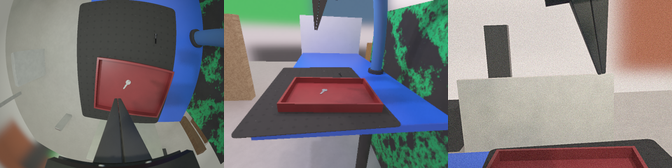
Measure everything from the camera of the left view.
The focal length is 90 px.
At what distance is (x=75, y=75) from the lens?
142.7cm

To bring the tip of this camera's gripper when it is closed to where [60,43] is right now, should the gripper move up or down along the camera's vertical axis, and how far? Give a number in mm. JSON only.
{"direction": "up", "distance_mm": 728}

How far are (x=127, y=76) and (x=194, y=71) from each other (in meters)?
0.354

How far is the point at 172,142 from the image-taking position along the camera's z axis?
1745 mm

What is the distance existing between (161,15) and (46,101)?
245.5 cm

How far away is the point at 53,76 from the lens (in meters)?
1.501

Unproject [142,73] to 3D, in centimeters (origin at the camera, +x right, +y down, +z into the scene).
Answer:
(12.5, -4.5, 35.2)

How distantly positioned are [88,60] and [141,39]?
237mm

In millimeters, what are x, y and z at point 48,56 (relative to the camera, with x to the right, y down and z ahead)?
(-1219, -520, 1377)

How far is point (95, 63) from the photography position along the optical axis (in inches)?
14.52

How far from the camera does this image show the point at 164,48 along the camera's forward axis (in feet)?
1.006

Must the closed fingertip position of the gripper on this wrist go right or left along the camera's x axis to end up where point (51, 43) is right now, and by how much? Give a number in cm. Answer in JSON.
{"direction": "left", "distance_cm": 111.9}

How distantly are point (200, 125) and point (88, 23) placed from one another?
85.1cm

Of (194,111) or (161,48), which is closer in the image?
(161,48)

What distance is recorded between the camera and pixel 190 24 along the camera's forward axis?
9.36 inches

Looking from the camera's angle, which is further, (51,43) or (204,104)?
(51,43)

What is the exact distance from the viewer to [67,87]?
153.0 centimetres

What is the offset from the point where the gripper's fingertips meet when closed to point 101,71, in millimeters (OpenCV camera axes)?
(-53, -78, 221)

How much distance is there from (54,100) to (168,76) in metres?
2.093

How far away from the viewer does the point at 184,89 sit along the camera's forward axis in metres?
0.350

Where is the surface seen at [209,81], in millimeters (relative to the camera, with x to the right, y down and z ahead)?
(601, -14, 317)

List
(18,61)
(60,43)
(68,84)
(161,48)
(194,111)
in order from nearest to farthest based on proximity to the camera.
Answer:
(161,48), (194,111), (18,61), (60,43), (68,84)

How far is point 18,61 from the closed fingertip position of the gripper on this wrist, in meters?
1.617

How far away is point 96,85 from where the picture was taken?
0.371 meters

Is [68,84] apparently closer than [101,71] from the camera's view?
No

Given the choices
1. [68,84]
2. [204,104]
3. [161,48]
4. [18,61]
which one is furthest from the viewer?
[68,84]

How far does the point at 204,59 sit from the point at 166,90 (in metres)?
0.434
